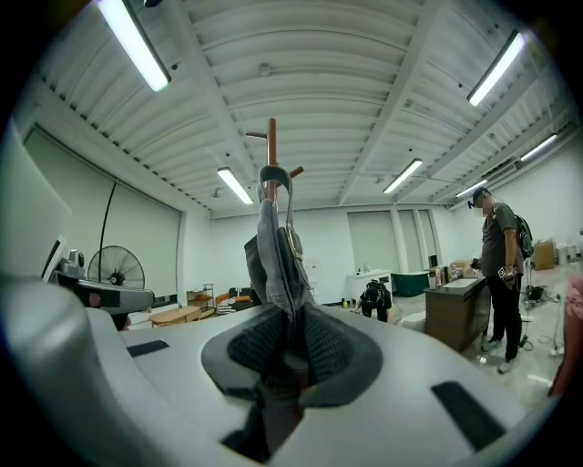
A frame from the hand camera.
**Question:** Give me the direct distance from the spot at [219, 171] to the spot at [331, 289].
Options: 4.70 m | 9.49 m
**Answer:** 4.70 m

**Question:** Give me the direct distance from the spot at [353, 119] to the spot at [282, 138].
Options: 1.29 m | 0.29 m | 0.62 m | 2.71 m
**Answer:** 1.29 m

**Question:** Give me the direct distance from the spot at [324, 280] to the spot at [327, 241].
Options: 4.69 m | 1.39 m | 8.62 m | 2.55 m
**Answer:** 1.39 m

